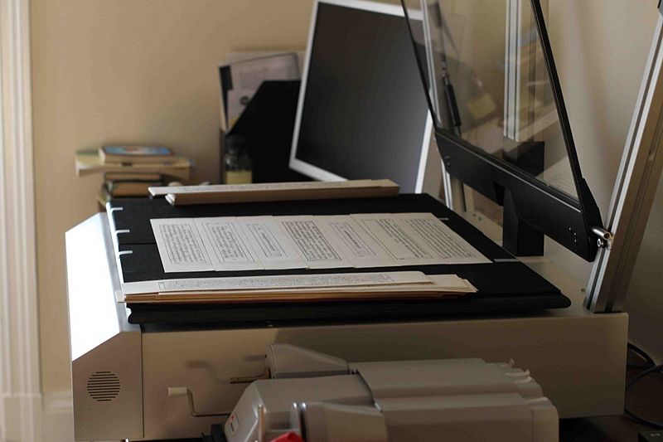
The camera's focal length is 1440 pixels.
Is the white sheet of paper at [290, 281] located more distant from the camera compared to the book stack at [132, 169]?
=> nope
I'd like the distance from the camera to the point at [416, 182]. Use feet.
=> 9.9
what is distance of the stack of paper at [297, 289] to the camera
Use feet.
=> 6.6
